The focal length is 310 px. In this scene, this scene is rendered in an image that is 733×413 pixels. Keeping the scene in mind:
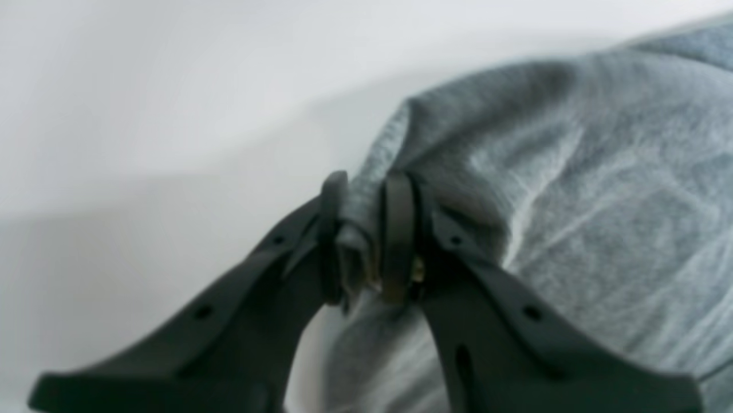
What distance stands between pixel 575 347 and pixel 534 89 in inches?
4.15

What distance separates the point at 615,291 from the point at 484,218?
8.2 cm

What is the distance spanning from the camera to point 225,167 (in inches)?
5.08

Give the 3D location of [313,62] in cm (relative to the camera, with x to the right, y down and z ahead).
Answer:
(-2.4, -5.9, 12.4)

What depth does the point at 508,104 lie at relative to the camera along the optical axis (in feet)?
0.408

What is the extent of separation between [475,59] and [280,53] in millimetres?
80

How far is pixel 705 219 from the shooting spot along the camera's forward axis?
14.4cm

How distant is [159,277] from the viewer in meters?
0.136

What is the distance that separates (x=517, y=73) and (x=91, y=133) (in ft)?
0.564

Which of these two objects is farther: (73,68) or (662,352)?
(662,352)

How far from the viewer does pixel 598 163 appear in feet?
0.446

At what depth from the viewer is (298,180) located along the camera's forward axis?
13.3 cm

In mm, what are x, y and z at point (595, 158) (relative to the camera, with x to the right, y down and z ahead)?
(97, -23, 135)

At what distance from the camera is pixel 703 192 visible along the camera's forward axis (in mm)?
143

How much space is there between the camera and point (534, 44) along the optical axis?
13.2 centimetres

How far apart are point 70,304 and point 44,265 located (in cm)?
2.0

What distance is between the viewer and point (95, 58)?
4.49 inches

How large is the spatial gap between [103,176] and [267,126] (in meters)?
0.069

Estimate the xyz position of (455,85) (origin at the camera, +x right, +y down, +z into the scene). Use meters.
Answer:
(0.034, -0.050, 0.126)

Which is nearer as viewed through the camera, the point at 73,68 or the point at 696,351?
the point at 73,68
